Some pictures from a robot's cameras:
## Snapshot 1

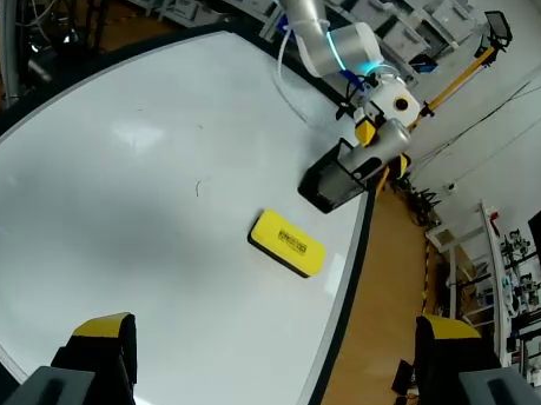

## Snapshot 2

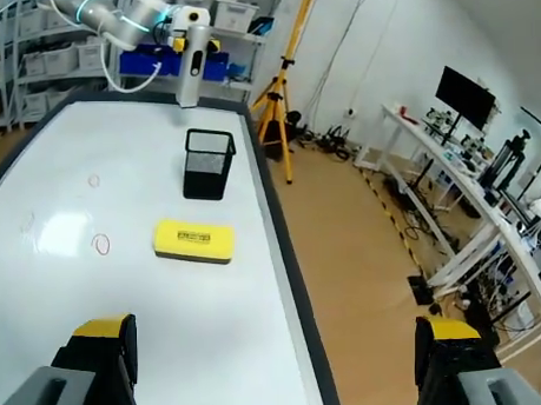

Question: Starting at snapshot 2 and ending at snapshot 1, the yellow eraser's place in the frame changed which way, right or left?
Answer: Right.

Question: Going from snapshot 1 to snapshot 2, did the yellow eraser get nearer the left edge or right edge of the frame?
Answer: Left edge.

